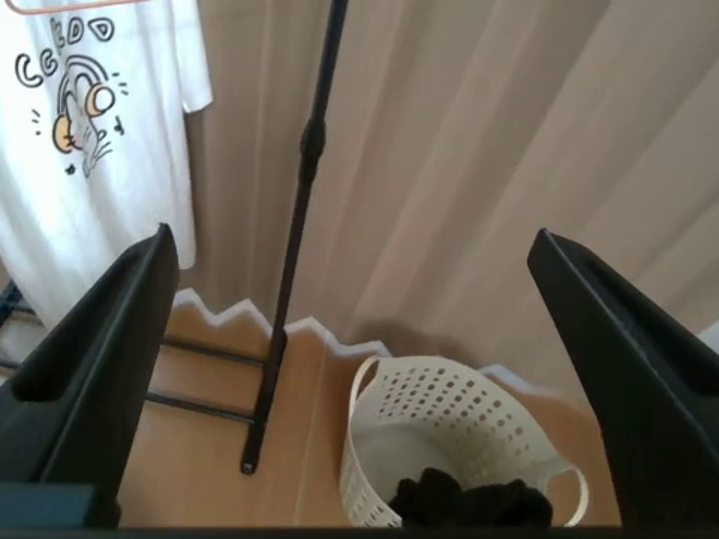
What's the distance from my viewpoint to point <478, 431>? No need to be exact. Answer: It's about 120 cm away.
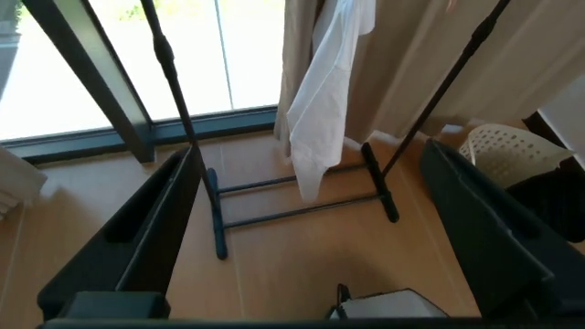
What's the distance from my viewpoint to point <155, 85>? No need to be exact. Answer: It's about 129 cm away.
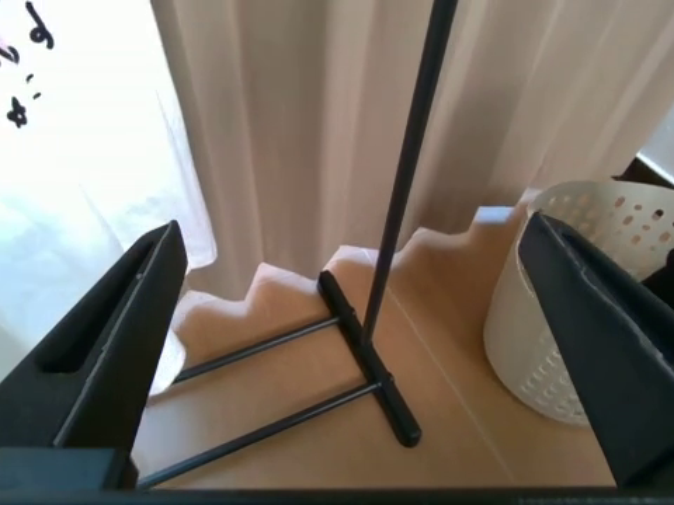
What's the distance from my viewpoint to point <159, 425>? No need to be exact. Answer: It's about 84 cm away.
